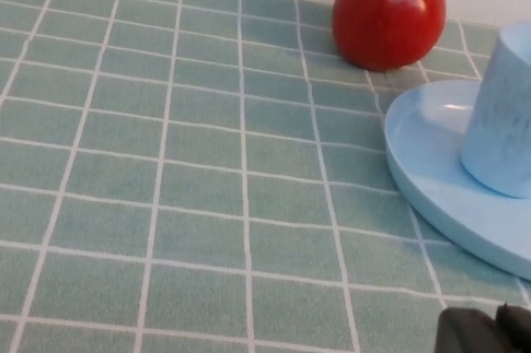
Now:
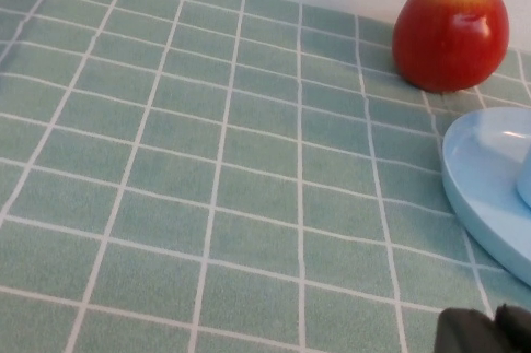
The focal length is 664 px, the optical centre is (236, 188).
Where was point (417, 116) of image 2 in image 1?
[361, 96]
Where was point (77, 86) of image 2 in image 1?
[10, 94]
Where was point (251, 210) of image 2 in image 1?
[195, 205]
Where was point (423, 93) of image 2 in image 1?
[366, 72]
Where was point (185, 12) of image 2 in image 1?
[121, 8]
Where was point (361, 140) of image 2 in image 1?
[306, 125]
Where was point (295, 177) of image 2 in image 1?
[239, 168]
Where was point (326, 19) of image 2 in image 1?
[267, 5]
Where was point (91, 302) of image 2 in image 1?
[30, 314]
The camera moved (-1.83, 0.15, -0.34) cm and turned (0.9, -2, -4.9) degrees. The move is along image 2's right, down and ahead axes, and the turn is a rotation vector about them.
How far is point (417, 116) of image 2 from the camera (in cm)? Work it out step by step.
Same point in image 1: (361, 96)
Lens distortion: small
With the camera's turn undone = (361, 96) rotated by (-0.9, 2, 4.9) degrees = (392, 118)
Disparity in x = 392 - 417 = -25 px
Pixels from centre = 392 - 236 = 156 px
Depth = (focal length · move right - pixels from centre · move ahead) / disparity = (664 · (-1.83) - 156 · (-0.34)) / (-25) = (-1215.12 - (-53.04)) / (-25) = -1162.08 / (-25) = 46.5 cm
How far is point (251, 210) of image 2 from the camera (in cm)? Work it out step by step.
Same point in image 1: (195, 205)
Lens distortion: small
With the camera's turn undone = (195, 205) rotated by (-0.9, 2, 4.9) degrees = (216, 213)
Disparity in x = 216 - 251 = -35 px
Pixels from centre = 216 - 236 = -20 px
Depth = (focal length · move right - pixels from centre · move ahead) / disparity = (664 · (-1.83) - (-20) · (-0.34)) / (-35) = (-1215.12 - 6.8) / (-35) = -1221.92 / (-35) = 34.9 cm
